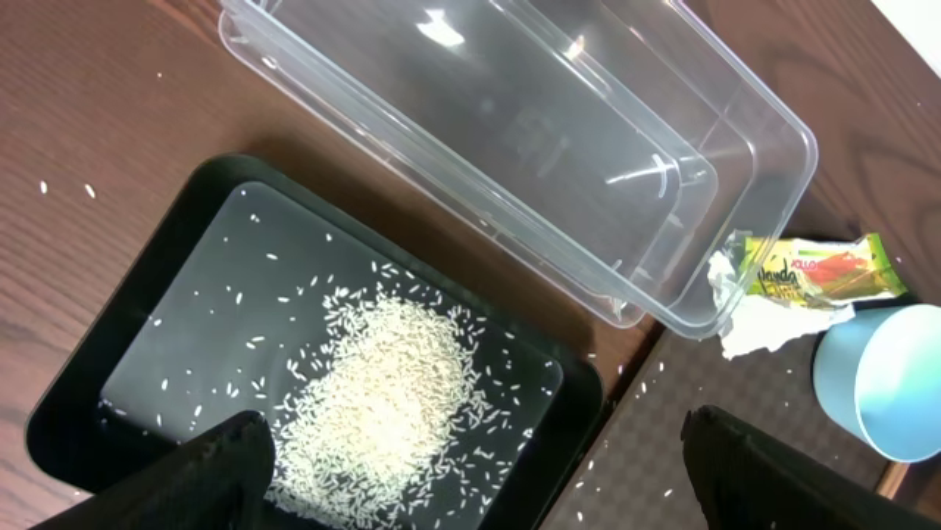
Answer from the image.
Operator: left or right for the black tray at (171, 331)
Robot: Left, that's it.
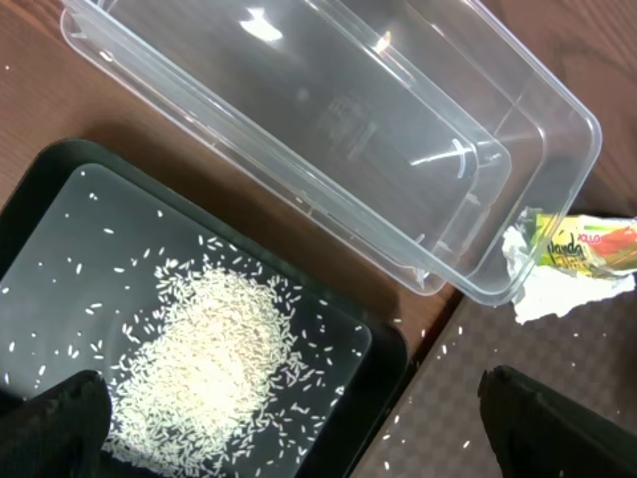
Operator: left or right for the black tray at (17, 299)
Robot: Left, that's it.
